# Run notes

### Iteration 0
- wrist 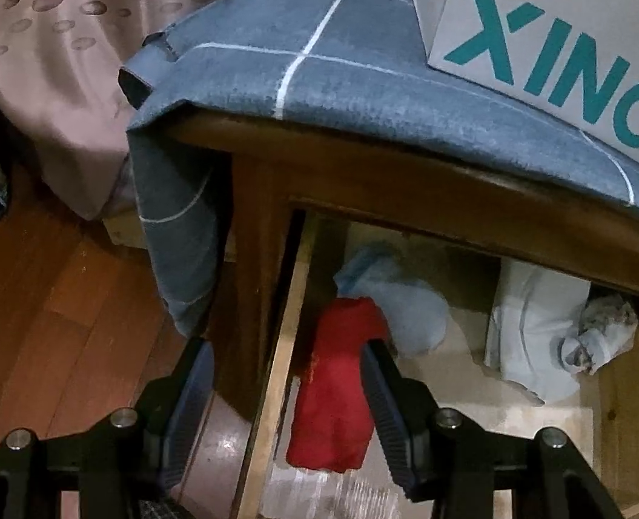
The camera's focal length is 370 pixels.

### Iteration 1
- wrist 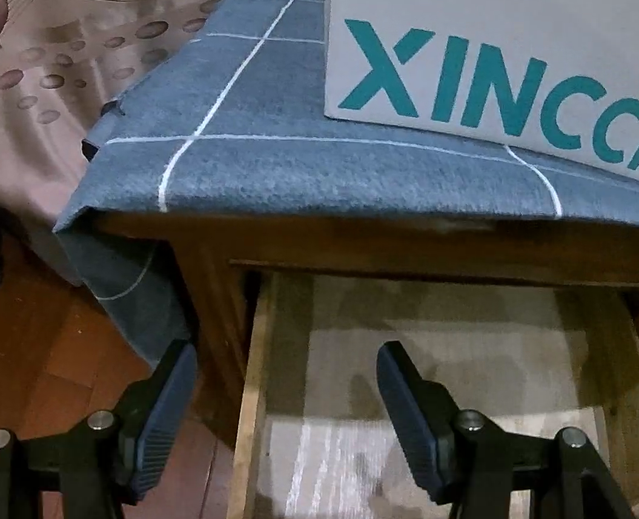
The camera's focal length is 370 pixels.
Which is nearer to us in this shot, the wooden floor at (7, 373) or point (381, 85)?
point (381, 85)
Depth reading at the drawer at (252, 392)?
9.0 inches
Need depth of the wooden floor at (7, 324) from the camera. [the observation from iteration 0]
20.0 inches
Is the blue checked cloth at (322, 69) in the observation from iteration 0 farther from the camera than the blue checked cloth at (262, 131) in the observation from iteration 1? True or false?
false
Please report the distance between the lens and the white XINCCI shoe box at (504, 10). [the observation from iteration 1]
3.8 inches
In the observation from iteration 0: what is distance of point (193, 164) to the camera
6.7 inches
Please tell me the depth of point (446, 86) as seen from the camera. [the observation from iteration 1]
5.0 inches
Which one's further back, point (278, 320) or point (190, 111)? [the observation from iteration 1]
point (278, 320)
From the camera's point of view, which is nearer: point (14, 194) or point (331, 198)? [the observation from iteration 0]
point (331, 198)
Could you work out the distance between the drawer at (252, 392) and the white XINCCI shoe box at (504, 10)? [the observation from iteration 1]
9.6 inches
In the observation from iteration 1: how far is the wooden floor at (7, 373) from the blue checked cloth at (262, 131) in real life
30.0 inches
